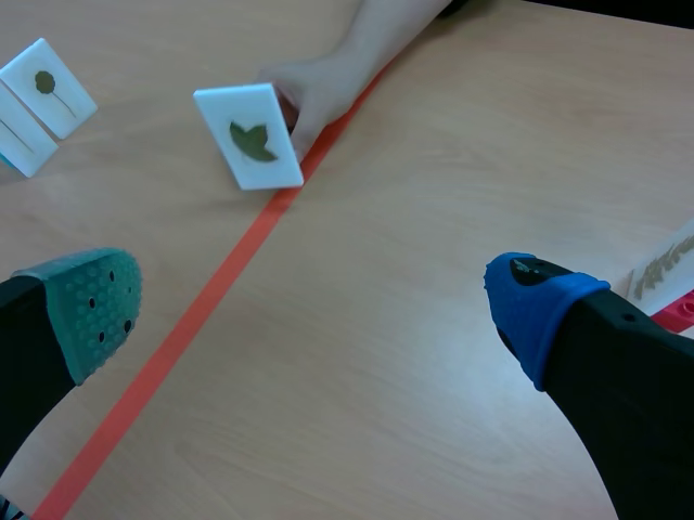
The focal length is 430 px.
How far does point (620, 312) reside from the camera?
77mm

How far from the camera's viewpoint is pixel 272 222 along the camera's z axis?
39.0 centimetres

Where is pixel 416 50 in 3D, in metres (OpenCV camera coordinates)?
(0.077, -0.254, 0.514)

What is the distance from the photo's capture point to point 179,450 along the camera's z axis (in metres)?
0.29

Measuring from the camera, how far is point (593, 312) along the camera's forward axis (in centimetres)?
7.9

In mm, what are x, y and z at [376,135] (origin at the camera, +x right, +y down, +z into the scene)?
(24, -127, 441)

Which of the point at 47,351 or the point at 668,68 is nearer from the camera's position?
the point at 47,351

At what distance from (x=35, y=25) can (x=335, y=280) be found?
0.62m

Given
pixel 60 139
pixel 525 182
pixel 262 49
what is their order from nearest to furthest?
pixel 525 182, pixel 60 139, pixel 262 49

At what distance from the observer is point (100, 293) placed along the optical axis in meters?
0.09

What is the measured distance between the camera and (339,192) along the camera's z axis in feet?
1.32

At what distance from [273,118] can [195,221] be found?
136mm

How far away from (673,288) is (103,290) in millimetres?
308

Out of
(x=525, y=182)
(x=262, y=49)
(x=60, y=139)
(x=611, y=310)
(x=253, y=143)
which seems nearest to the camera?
(x=611, y=310)

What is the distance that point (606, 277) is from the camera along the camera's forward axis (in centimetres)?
34.1

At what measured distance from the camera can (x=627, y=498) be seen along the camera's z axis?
0.241ft

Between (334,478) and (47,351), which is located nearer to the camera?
(47,351)

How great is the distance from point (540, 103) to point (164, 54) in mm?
465

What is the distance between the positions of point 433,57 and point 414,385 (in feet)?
1.28

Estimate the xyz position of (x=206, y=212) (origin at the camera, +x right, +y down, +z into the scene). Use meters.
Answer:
(-0.139, -0.043, 0.401)

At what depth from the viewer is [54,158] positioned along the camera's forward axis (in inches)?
17.83

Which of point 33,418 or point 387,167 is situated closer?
point 33,418

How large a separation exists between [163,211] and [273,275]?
0.14 m
